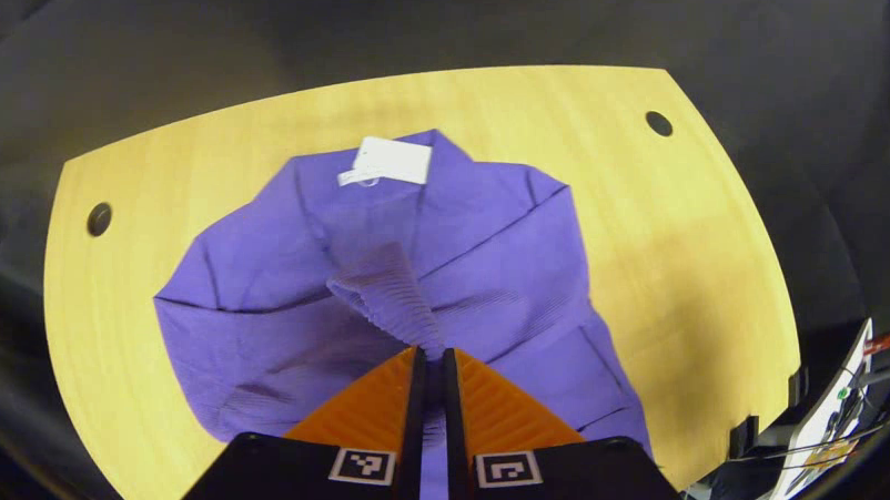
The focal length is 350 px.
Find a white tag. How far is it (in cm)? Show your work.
Pixel: (385, 160)
Edge pixels: (355, 161), (430, 159)
Apparent size = sqrt((430 - 355)^2 + (161 - 159)^2) = 75 px
Actual size: about 7.8 cm
Distance from the camera = focal length * actual size / apparent size = 350 * 7.8 / 75 = 36.4 cm
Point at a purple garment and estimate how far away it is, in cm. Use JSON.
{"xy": [495, 274], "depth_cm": 29.9}
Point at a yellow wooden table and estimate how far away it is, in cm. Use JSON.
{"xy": [704, 251], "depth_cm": 34.3}
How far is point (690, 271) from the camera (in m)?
0.331
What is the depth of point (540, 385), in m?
0.262
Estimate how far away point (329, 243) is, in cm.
31.6
